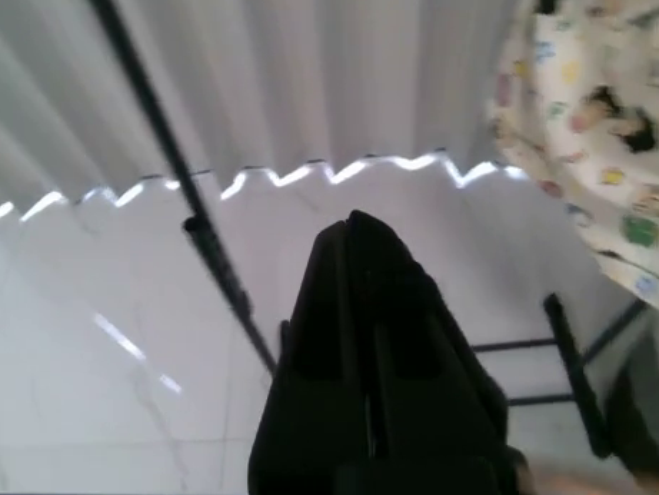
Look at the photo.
Compute the depth of point (608,292) in camera coordinates. (Unit: m) 1.28 m.
Order point (220,384) and point (290,170) by distance to the camera: which is closest? Point (220,384).
Give the 3D distance separating point (608,292) and point (197,462). (Unit: m) 1.15 m.
Is the camera more than 2 m away from point (202,354)? Answer yes or no. No.
Say which is nearer to the lens: point (266,148) or point (197,462). Point (197,462).
Estimate depth: point (525,345). (Unit: m) 1.22 m.
I want to know how far point (202,354) is from point (525,345). (Unit: m) 0.85 m.
